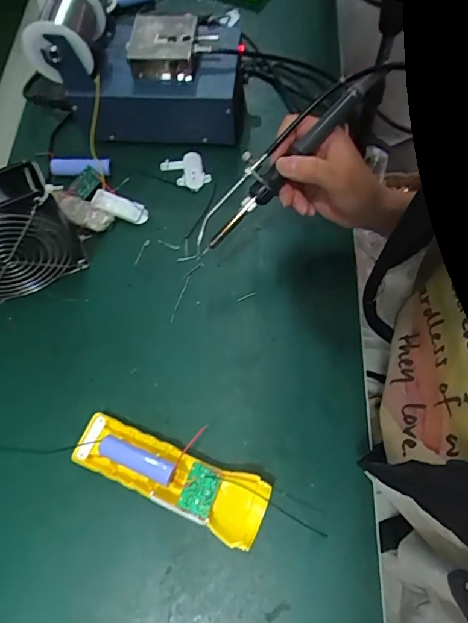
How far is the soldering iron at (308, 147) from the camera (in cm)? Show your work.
Edges: (382, 66), (208, 248)
Physical span across the line of sight ≈ 20.8 cm
Span in pixels = √((382 − 208)² + (248 − 66)²) = 252 px
Focal length ≈ 460 px
Distance from the camera = focal length × physical span ÷ span in pixels = 460 × 20.8 ÷ 252 = 38.0 cm
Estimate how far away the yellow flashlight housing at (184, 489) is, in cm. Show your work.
Edges: (83, 430), (262, 521)
Physical span across the line of sight ≈ 16.7 cm
Span in pixels = √((262 − 83)² + (521 − 430)²) = 201 px
Distance from the camera = focal length × physical span ÷ span in pixels = 460 × 16.7 ÷ 201 = 38.2 cm
